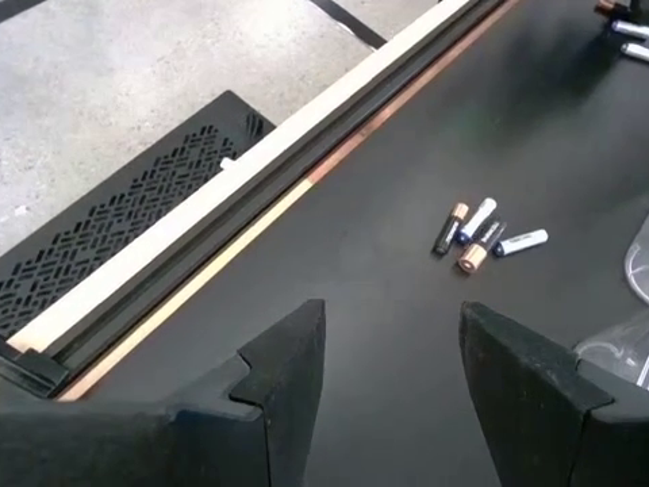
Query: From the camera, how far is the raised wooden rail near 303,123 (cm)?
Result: about 33.0 cm
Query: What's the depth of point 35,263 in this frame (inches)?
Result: about 21.7 in
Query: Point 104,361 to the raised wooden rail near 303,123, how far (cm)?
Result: about 20.6 cm
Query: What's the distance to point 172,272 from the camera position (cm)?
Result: about 27.8 cm
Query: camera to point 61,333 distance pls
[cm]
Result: about 24.9 cm
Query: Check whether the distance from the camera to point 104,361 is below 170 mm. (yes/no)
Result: no
